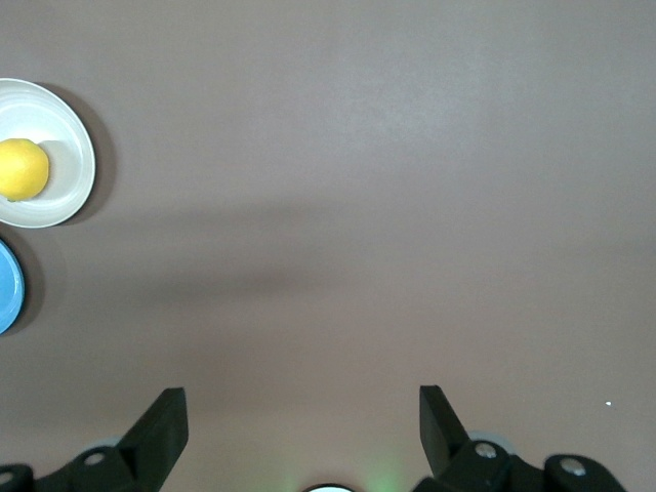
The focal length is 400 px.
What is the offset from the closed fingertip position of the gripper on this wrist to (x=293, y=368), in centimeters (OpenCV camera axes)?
(-4.8, 13.2, 46.5)

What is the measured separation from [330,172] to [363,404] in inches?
14.69

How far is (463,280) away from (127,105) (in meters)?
0.543

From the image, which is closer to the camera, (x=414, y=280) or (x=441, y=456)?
(x=441, y=456)

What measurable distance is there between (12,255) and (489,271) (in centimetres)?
70.1

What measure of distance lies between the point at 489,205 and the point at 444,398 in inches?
19.23

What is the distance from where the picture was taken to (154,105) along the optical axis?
0.543 metres

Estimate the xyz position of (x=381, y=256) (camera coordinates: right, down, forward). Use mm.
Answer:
(76, 13, 589)

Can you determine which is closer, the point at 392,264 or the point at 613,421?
the point at 392,264

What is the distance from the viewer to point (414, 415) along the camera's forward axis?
646 millimetres

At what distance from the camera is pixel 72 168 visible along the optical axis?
55.3 cm

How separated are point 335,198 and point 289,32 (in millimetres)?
228

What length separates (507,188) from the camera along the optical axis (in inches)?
22.29

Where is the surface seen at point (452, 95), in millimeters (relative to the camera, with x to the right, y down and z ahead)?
(166, -207, 539)

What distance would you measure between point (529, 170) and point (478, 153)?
0.079 metres

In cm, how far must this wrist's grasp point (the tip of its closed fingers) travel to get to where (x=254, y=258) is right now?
44.1

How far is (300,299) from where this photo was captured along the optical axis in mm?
604

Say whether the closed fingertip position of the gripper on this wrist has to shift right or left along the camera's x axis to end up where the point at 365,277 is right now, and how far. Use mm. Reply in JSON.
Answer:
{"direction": "right", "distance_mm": 63}

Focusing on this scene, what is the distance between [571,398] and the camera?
64.0cm

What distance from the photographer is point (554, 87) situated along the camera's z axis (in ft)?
1.758

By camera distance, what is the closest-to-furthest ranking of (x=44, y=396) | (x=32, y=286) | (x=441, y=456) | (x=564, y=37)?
(x=441, y=456) → (x=564, y=37) → (x=32, y=286) → (x=44, y=396)

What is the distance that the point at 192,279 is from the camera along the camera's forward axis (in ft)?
1.960

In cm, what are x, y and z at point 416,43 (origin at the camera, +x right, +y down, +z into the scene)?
(11.4, -27.2, 52.5)

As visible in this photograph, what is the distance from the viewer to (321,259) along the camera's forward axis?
0.591 meters

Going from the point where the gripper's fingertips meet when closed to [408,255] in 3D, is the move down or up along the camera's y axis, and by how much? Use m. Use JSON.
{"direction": "up", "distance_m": 0.048}

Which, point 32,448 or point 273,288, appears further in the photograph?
point 32,448

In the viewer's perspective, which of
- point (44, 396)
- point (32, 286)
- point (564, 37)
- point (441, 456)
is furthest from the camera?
point (44, 396)
